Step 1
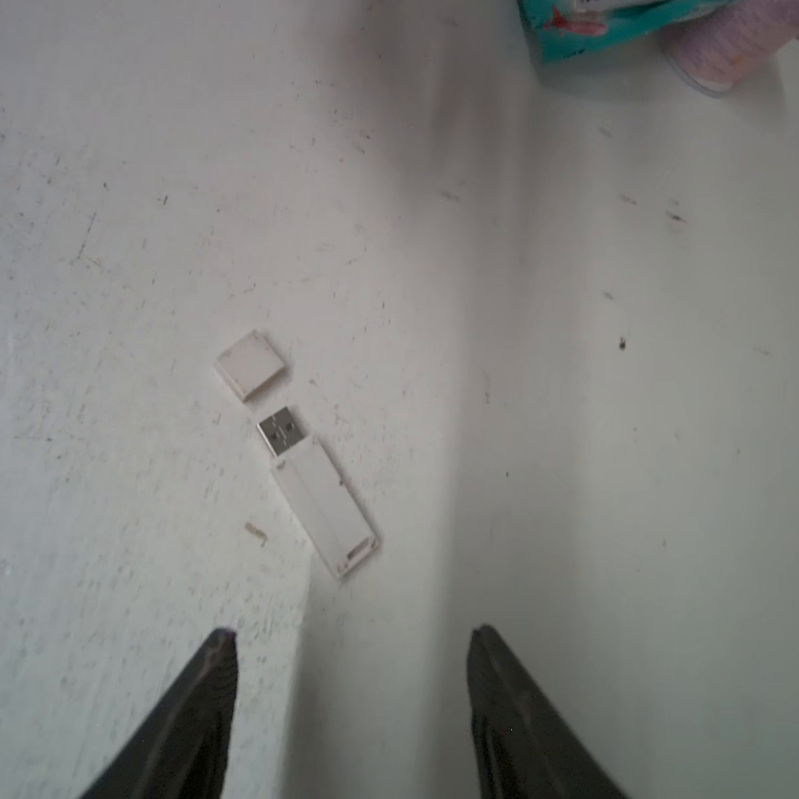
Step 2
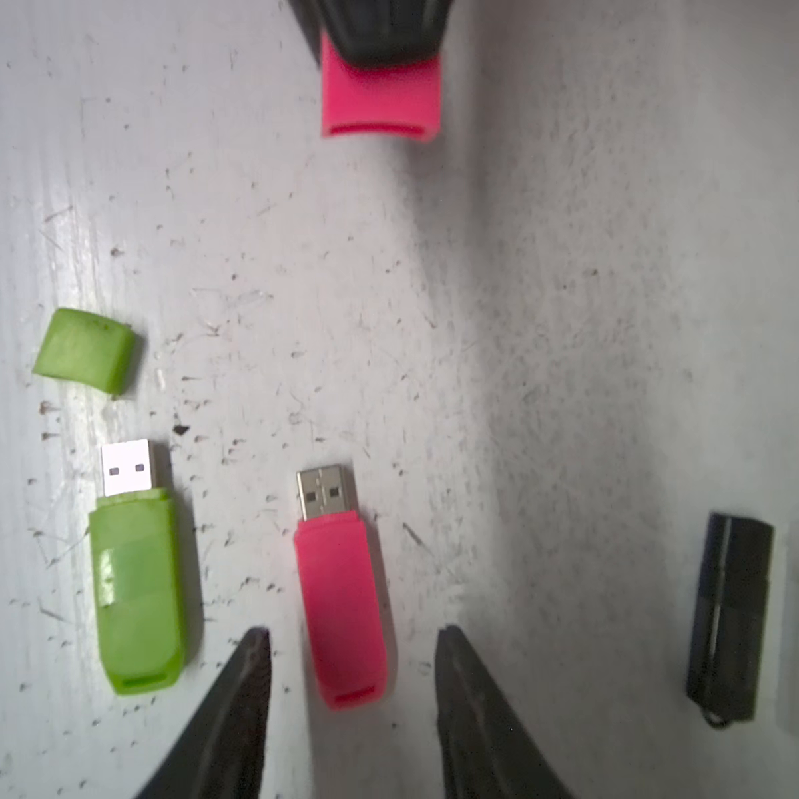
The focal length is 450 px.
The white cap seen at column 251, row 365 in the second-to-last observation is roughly 2cm across.
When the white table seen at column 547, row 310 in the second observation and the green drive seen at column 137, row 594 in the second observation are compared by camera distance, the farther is the white table.
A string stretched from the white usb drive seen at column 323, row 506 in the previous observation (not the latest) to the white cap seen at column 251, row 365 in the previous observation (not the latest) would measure 5cm.
